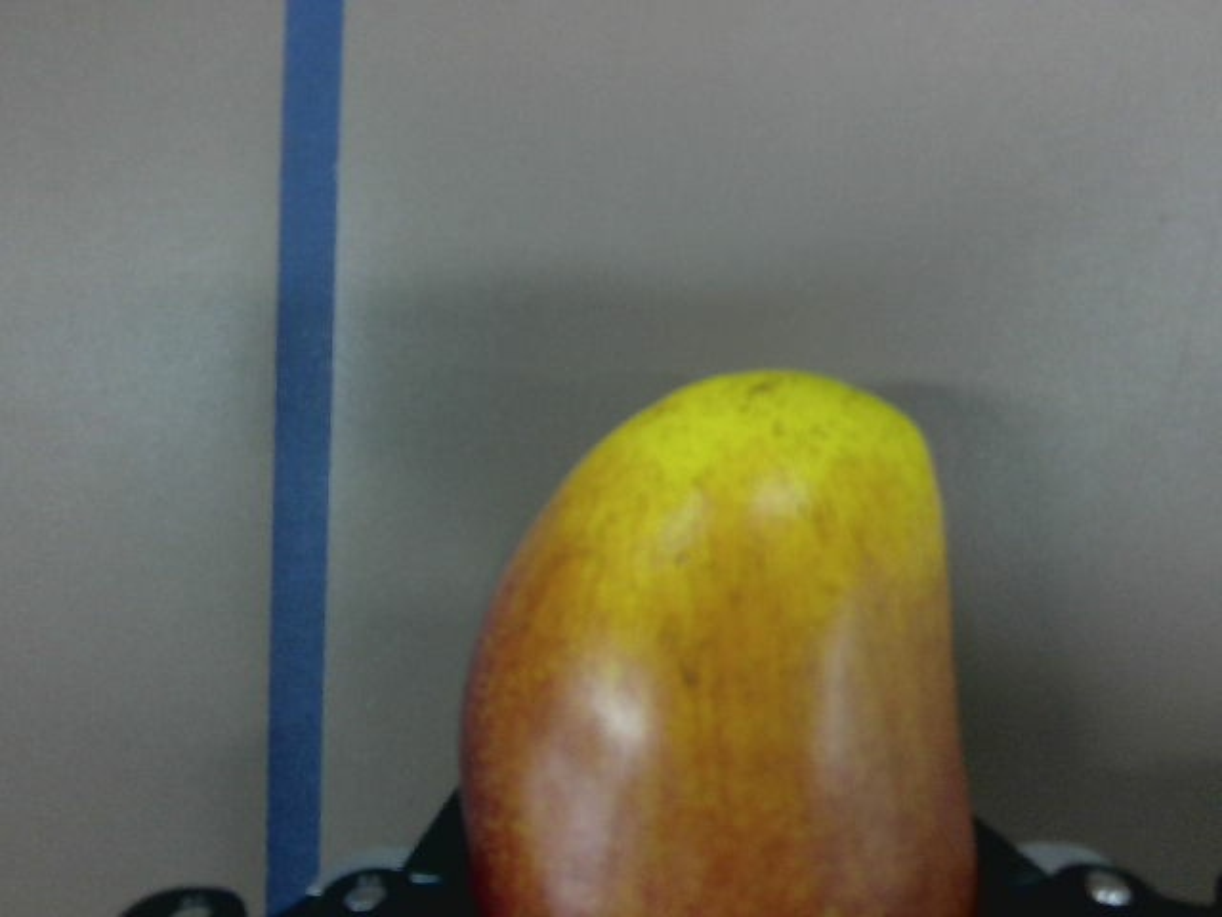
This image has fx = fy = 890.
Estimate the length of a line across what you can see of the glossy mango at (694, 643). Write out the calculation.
Real size ≈ 5.4 cm
Opposite edges: (480, 643), (949, 643)
Size in pixels = 949 − 480 = 469 px
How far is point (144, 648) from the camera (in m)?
0.154
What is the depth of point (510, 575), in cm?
10.4
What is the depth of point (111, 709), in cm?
15.6
